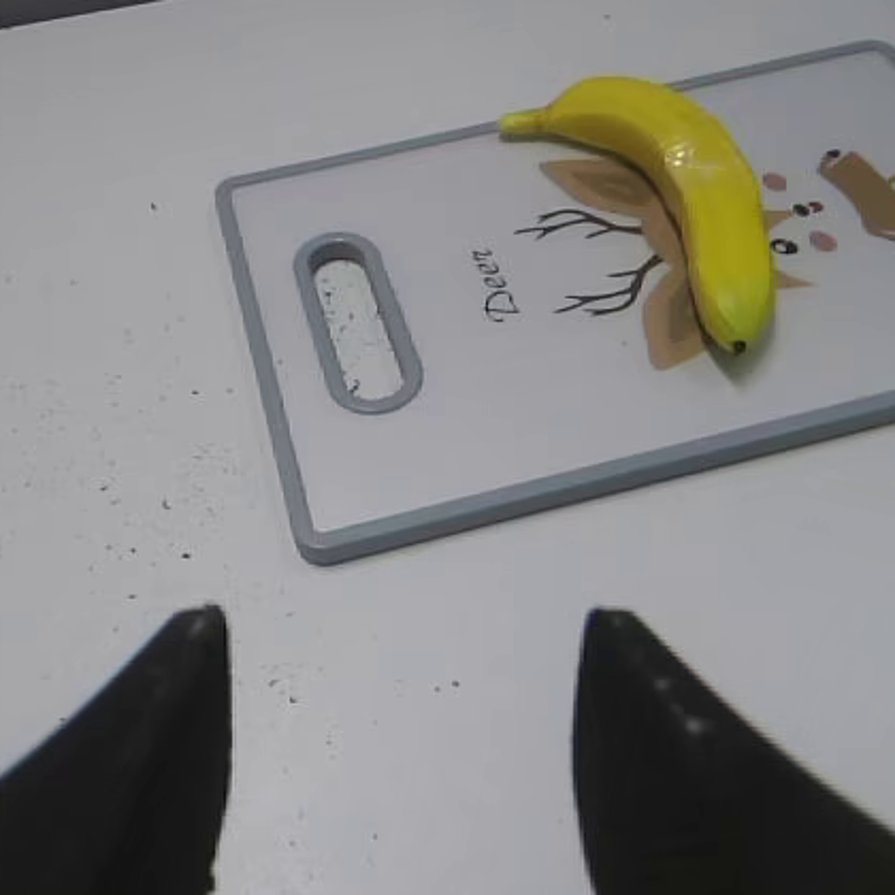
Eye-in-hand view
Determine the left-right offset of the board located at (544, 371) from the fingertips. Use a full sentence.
In the left-right direction, the board located at (544, 371) is displaced from the claw by 6.0 cm to the right.
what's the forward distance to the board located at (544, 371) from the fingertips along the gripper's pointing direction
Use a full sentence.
Looking down the gripper's axis, the fingertips are behind the board located at (544, 371) by 29.5 cm.
